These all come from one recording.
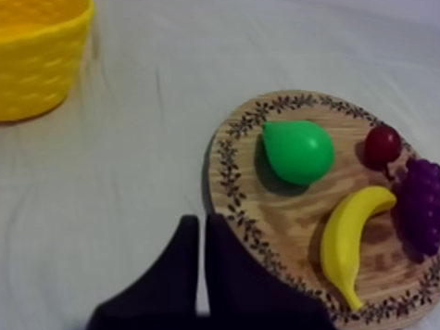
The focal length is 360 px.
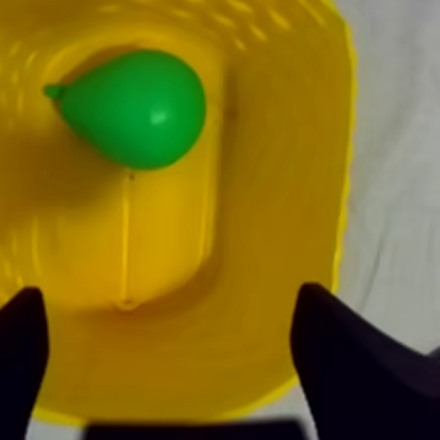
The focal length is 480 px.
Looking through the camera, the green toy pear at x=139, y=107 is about 228 mm away.
